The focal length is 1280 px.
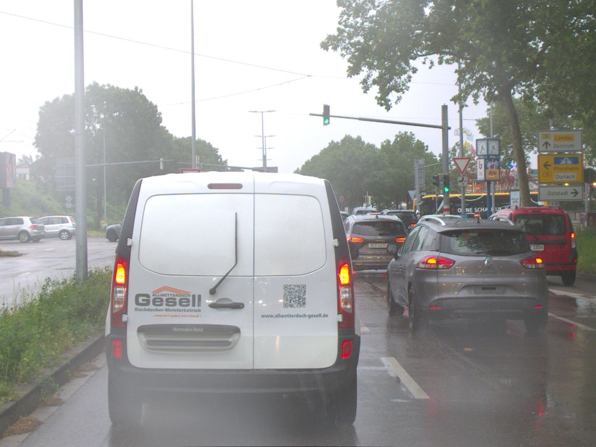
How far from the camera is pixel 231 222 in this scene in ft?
27.4

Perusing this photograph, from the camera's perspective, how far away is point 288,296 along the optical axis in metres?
8.31

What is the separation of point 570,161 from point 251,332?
34.0 metres

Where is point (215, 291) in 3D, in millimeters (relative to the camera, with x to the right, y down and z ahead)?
(-532, 434, 8248)

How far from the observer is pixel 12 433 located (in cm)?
839

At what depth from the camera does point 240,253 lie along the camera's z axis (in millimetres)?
8318

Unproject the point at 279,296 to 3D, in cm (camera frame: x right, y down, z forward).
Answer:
(-12, 47, 829)

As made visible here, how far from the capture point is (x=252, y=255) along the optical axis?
8.31m

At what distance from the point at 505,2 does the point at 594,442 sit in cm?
1557

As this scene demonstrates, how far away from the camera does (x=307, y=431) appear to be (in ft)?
27.3

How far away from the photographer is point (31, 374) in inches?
391

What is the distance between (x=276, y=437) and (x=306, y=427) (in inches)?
8.1

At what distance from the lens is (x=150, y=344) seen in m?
8.33

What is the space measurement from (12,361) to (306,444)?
2.69 metres

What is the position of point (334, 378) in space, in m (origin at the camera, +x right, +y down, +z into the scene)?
(0.24, 1.00, 8.31)

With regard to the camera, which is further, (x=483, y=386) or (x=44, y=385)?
(x=483, y=386)

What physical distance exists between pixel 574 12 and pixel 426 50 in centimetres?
1949

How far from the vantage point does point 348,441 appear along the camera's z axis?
8.40 m

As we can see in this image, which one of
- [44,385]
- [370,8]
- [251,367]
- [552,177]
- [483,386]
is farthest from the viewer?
[370,8]

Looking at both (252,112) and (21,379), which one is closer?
(252,112)

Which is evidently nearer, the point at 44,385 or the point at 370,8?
the point at 44,385

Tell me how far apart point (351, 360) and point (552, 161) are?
33801 mm

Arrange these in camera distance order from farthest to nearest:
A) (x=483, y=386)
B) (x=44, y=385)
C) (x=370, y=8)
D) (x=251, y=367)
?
(x=370, y=8)
(x=483, y=386)
(x=44, y=385)
(x=251, y=367)
